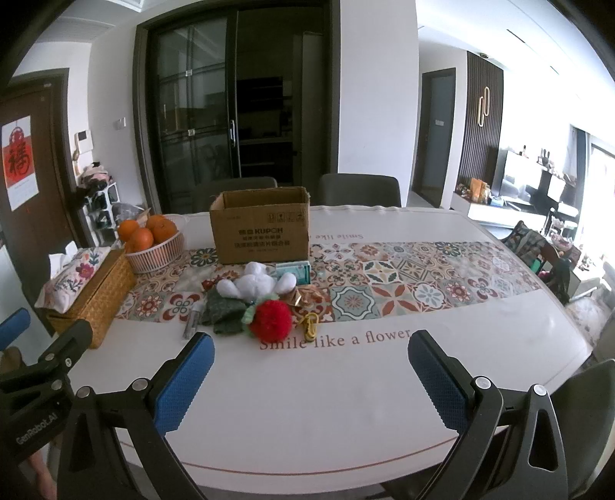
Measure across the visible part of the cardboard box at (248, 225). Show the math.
Actual size ~ 22.8 cm
Edge pixels: (211, 227), (308, 223)
Apparent size = sqrt((308 - 211)**2 + (227 - 223)**2) = 97 px
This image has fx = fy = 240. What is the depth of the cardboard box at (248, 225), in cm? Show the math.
Depth = focal length * actual size / apparent size = 240 * 22.8 / 97 = 56.4 cm
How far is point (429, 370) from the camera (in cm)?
8.4
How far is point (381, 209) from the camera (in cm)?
91.3
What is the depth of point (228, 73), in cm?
121.2
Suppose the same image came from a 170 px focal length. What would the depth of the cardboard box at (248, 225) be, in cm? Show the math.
Depth = focal length * actual size / apparent size = 170 * 22.8 / 97 = 40.0 cm
